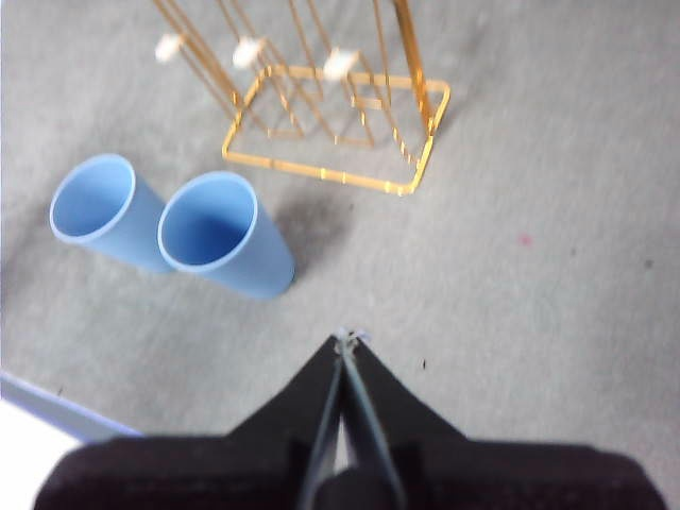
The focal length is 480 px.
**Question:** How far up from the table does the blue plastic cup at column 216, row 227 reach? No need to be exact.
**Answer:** It's 10 centimeters tall.

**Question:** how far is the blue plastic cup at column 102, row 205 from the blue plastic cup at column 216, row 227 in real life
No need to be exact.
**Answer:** I'd say 13 centimeters.

